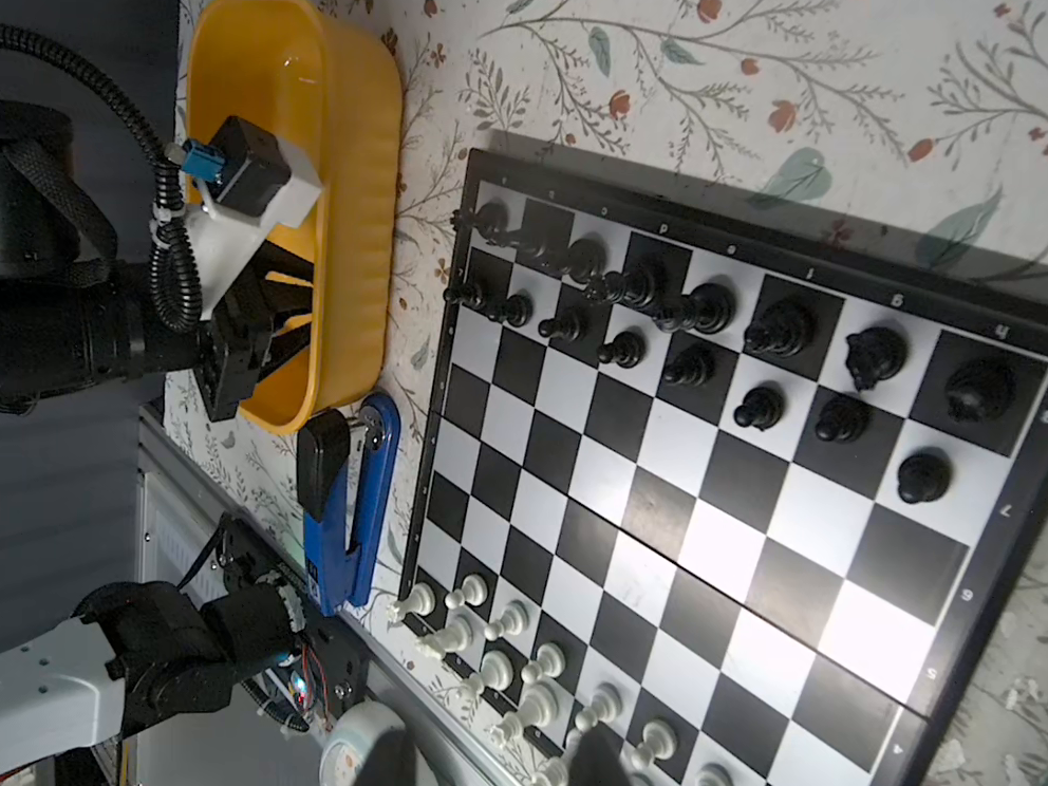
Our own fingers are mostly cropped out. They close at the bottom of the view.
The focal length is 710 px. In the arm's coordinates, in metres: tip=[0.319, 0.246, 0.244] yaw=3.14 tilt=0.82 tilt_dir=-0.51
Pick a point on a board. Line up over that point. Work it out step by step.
Board: pixel (736, 581)
Where the gripper would land: (896, 470)
Gap right in the picture ≈ -0.061 m
Gap up in the picture ≈ -0.056 m
Picture right, in the arm's axes = (cos(yaw), sin(yaw)) = (cos(3.14), sin(3.14)) = (-1.000, 0.002)
Picture up, in the arm's axes = (-sin(yaw), cos(yaw)) = (-0.002, -1.000)
Move = gap right × picture right + gap up × picture up = -0.061 × (-1.000, 0.002) + (-0.056) × (-0.002, -1.000) = (0.061, 0.056) m
Target = tip + move = (0.319, 0.246) + (0.061, 0.056) = (0.380, 0.302) m
Distance to move = √(0.061² + 0.056²) = 0.083 m
Already lined up (within 0.02 m)? 0.083 ≥ 0.02, so no
